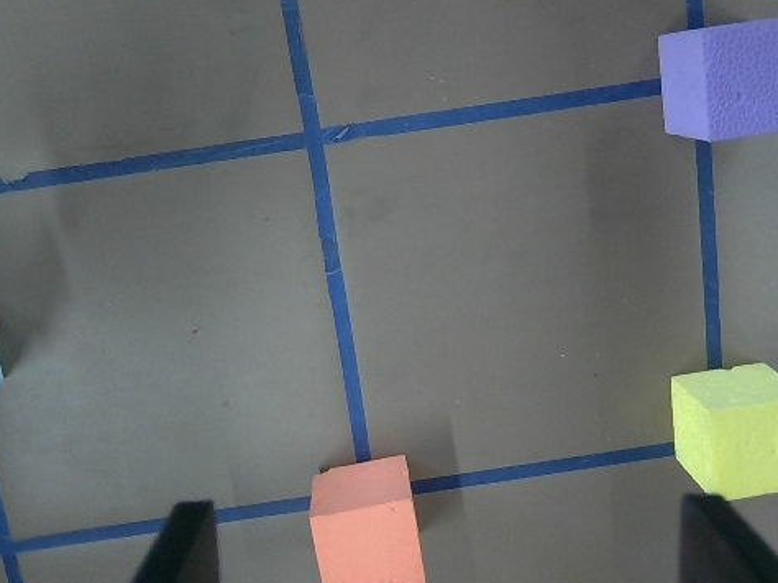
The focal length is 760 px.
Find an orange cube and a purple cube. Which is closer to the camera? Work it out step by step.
Orange cube: pixel (370, 526), depth ≈ 44.6 cm
Purple cube: pixel (741, 76), depth ≈ 40.0 cm
Compare the depths: 40.0 < 44.6
Closer: purple cube
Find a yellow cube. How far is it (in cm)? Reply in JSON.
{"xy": [744, 427], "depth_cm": 44.2}
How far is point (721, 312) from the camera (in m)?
0.49
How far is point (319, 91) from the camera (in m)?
0.46
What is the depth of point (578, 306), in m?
0.49
